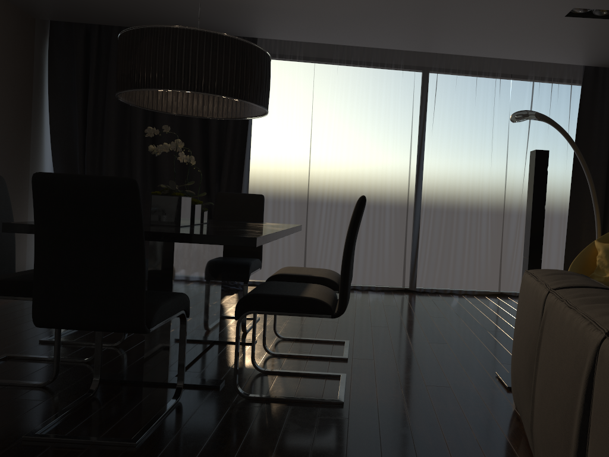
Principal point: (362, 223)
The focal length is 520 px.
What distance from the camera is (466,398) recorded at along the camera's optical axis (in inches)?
101

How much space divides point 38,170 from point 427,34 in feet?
13.0

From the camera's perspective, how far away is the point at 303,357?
3094 millimetres

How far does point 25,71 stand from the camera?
15.8ft

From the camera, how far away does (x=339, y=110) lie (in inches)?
222

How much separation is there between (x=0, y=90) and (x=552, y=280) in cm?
472

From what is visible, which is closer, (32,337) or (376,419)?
(376,419)

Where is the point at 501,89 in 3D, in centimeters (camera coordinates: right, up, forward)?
(155, 149, 583)

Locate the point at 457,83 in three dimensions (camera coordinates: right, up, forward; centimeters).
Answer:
(105, 155, 580)

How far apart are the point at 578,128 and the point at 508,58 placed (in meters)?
1.08

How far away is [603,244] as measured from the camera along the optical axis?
4.36m

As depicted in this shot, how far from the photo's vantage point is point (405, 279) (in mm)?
5794

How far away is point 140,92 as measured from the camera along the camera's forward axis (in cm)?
264

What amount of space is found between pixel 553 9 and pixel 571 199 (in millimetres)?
2208

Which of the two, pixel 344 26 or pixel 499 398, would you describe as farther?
pixel 344 26

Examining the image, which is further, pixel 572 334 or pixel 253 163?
pixel 253 163

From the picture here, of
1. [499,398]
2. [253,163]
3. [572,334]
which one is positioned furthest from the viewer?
[253,163]

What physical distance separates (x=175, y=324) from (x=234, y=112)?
126 cm

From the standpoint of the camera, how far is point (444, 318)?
448 centimetres

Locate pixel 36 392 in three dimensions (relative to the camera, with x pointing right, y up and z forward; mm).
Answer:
(-1451, -753, 2332)

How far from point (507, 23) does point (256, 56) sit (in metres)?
2.51

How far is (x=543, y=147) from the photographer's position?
230 inches

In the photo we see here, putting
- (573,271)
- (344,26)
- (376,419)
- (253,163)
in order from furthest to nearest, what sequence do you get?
(253,163) > (344,26) > (573,271) > (376,419)
